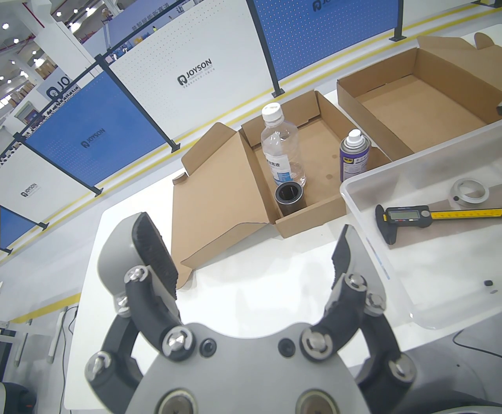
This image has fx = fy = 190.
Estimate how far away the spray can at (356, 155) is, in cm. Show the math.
True span ≈ 4.4 cm
Opposite edges: (339, 155), (368, 155)
Apparent span = 368 - 339 = 29 px
Distance = focal length * true span / apparent span = 190 * 4.4 / 29 = 28.8 cm
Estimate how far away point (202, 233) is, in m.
0.414
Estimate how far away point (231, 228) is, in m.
0.306
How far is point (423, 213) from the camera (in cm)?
27.9
